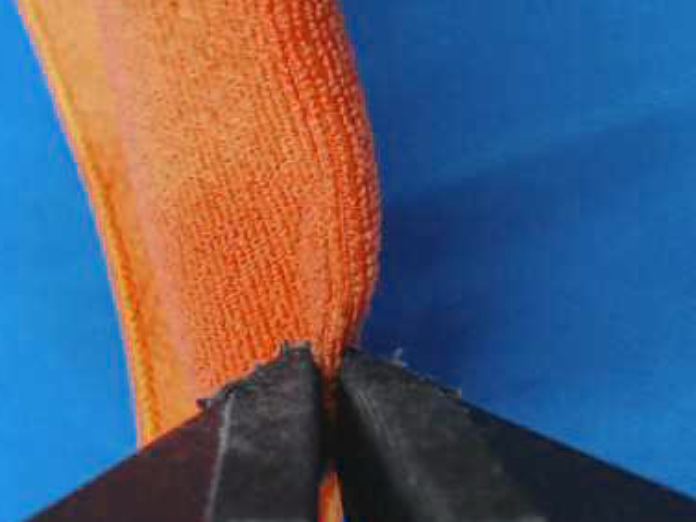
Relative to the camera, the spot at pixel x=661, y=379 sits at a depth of 11.1 in.
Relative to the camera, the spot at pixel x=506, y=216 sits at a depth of 11.7 in.
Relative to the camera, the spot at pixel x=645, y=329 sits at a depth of 11.3 in.
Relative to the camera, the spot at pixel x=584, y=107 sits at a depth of 12.0 in.
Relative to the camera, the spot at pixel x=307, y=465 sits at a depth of 4.0 in.
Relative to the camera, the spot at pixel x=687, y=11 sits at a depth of 12.3 in.
